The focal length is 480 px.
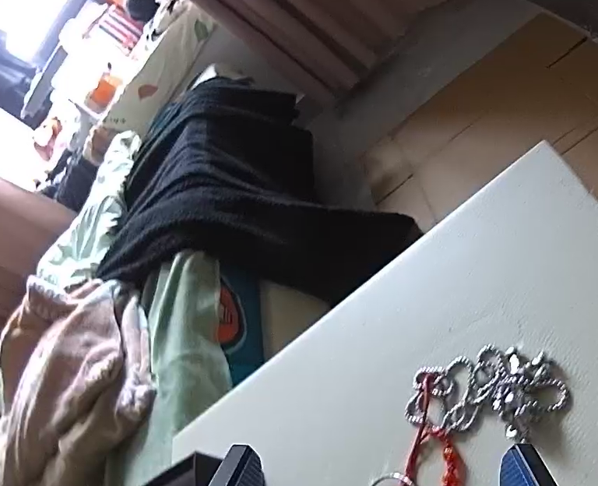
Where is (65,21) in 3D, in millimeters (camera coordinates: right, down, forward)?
(-1286, -1233, 2178)

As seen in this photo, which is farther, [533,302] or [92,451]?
[92,451]

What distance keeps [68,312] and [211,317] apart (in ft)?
0.902

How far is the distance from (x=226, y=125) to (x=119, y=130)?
0.769 m

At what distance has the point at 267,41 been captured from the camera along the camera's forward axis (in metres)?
1.407

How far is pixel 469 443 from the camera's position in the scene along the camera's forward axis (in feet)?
0.677

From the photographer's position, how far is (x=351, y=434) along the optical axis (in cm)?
27.0

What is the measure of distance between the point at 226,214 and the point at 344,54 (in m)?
0.907

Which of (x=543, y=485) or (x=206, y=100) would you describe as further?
(x=206, y=100)

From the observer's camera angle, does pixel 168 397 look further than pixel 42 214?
No

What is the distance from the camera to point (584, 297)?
0.194 metres

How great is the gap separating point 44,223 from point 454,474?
6.366 ft

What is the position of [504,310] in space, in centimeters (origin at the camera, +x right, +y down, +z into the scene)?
(10.5, 3.3, 22.9)

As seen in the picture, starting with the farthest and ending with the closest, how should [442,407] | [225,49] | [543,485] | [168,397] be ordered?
[225,49] > [168,397] > [442,407] > [543,485]

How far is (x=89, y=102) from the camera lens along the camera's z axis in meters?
1.788

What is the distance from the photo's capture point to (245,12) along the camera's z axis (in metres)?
1.345

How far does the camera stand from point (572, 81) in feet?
2.789

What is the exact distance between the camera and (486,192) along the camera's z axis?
280 mm

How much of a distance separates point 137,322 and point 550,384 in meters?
0.611

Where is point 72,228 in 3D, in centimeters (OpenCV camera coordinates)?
(-69.0, -6.9, 135.2)

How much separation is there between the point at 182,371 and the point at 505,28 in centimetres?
116.0

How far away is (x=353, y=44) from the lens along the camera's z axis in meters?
1.436

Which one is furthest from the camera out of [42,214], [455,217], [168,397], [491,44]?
[42,214]
